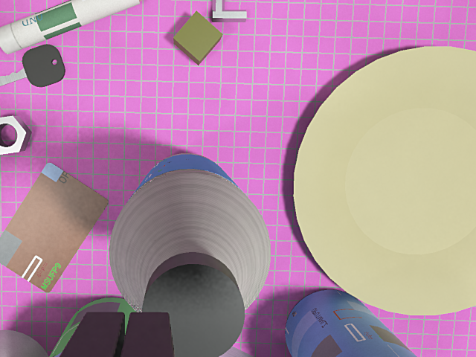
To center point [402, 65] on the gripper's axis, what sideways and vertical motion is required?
right by 16.8 centimeters, up by 9.1 centimeters

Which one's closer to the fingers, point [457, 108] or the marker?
the marker

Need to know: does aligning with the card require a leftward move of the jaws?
yep

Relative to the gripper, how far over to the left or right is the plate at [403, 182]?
right by 17.9 centimeters

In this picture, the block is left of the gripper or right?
right

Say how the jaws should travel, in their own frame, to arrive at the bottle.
right by 1.6 centimeters, up by 0.6 centimeters, forward by 2.8 centimeters

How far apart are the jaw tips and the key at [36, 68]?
approximately 27.6 centimeters

